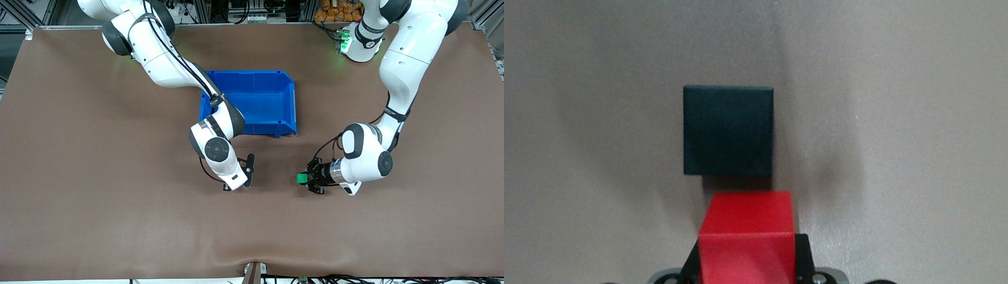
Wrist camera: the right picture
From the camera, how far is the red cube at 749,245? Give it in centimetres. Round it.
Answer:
12
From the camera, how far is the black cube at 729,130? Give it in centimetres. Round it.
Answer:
14
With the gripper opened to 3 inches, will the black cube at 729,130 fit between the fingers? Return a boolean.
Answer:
True
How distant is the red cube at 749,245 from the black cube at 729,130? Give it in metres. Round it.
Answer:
0.05
